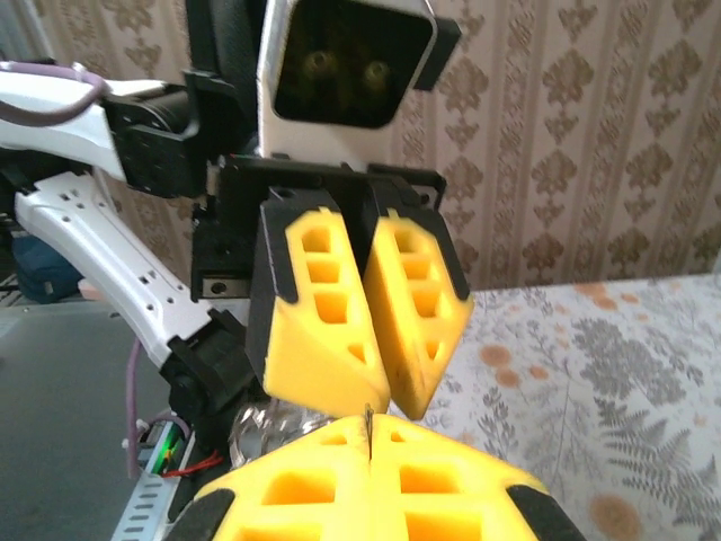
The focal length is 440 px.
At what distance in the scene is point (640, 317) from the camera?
0.599 metres

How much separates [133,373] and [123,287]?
7.9 centimetres

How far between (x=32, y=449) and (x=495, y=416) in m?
0.524

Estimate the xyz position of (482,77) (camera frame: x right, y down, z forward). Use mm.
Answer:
(161, -261, 592)

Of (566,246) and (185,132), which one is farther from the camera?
(566,246)

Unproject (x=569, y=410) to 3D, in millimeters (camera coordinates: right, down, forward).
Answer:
(226, 154, 479)

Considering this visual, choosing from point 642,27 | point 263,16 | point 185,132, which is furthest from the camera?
point 642,27

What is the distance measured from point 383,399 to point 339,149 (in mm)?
99

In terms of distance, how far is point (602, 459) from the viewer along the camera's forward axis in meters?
0.426

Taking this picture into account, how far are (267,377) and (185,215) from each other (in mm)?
620

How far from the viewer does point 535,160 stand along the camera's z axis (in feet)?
2.139

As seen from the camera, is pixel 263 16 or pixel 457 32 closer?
pixel 457 32

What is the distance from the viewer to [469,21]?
0.557m

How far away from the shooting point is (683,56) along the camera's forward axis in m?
0.577

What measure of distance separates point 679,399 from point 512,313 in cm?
21.8

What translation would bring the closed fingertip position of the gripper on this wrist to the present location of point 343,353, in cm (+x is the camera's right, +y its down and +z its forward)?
(-0.7, -1.4, 2.1)

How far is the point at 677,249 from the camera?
731 millimetres

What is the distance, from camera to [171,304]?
0.394 meters

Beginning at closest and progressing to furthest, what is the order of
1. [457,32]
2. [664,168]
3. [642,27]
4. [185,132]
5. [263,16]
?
[457,32] < [263,16] < [185,132] < [642,27] < [664,168]

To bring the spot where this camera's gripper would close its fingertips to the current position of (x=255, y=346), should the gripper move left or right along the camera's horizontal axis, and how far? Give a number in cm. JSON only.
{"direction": "left", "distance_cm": 3.6}

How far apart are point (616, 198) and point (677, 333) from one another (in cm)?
22.7

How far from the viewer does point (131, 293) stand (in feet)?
1.247

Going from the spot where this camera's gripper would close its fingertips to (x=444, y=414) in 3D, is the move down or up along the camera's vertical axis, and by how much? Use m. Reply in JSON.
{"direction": "down", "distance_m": 0.125}

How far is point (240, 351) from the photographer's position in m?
0.416

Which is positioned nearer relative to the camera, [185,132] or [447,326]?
[447,326]

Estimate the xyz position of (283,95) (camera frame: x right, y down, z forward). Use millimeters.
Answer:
(-25, -53, 134)

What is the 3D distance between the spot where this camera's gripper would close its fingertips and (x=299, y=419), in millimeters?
417
